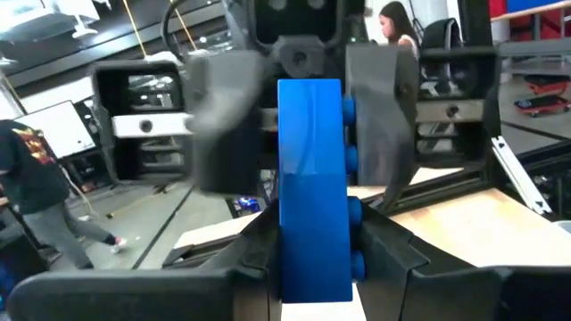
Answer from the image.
Along its longest axis, how long is the blue block @ x=312, y=188?
The overall length of the blue block @ x=312, y=188 works out to 6.6 cm.

How wide should I open the fingers to get around the blue block @ x=312, y=188?
The breadth of the blue block @ x=312, y=188 is about 2.0 cm.

